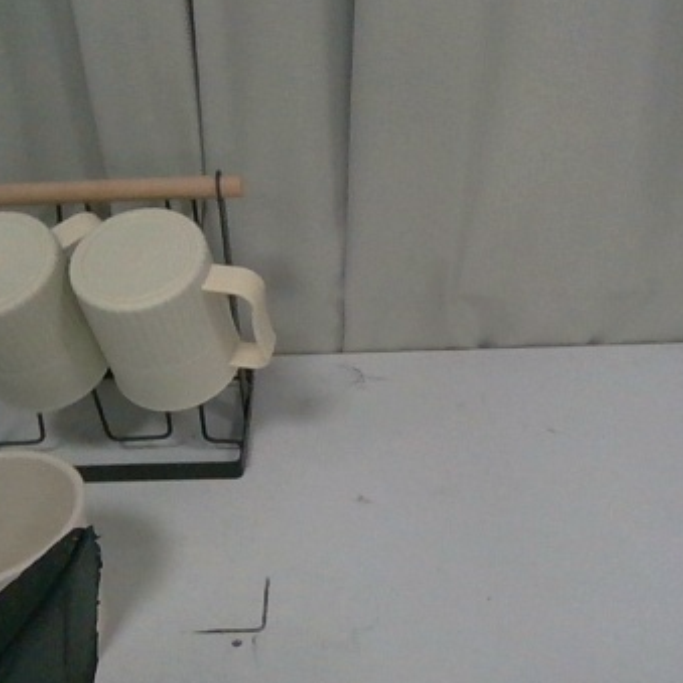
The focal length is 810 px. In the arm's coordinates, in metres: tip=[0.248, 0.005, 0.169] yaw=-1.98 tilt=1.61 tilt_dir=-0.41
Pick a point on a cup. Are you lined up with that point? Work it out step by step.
Cup: pixel (152, 291)
Spot straight below the gripper: below the picture
Error right in the picture ≈ -0.103 m
Error up in the picture ≈ 0.303 m
Picture right, in the arm's axes = (cos(yaw), sin(yaw)) = (cos(-1.98), sin(-1.98)) = (-0.398, -0.917)
Picture up, in the arm's axes = (-sin(yaw), cos(yaw)) = (0.917, -0.398)
Move = error right * picture right + error up * picture up = -0.103 * (-0.398, -0.917) + 0.303 * (0.917, -0.398) = (0.319, -0.026) m
Target = tip + move = (0.248, 0.005) + (0.319, -0.026) = (0.567, -0.021) m
Length of the move = sqrt(0.319^2 + (-0.026)^2) = 0.320 m
Lined up (within 0.02 m)? 0.320 >= 0.02, so no
